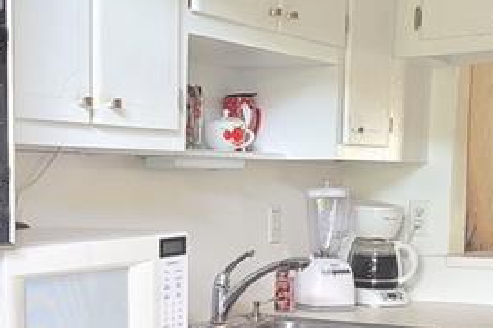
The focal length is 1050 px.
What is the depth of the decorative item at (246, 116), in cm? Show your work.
Edges: (237, 92), (250, 150)
True span ≈ 15.9 cm
Apparent span = √((250 − 237)² + (150 − 92)²) = 59 px
Depth = focal length × true span / apparent span = 1050 × 15.9 / 59 = 283.0 cm
